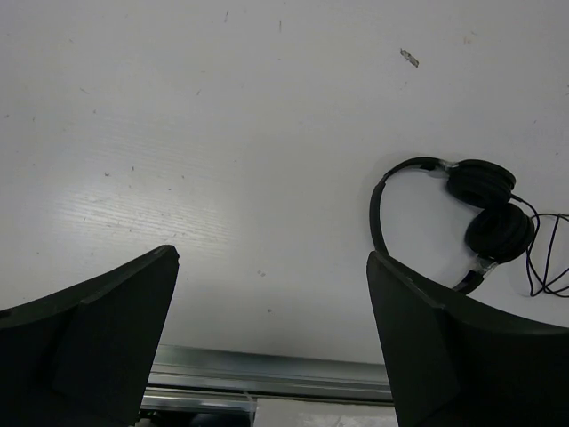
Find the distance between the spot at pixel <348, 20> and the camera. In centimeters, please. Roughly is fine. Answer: approx. 44 centimeters
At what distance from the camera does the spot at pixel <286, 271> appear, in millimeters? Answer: approx. 383 millimeters
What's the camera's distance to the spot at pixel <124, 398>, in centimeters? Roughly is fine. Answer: approx. 10 centimeters
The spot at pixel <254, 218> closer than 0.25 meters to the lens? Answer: nope
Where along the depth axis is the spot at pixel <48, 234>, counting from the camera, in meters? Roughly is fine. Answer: approx. 0.34 meters
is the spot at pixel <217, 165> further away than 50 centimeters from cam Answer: nope
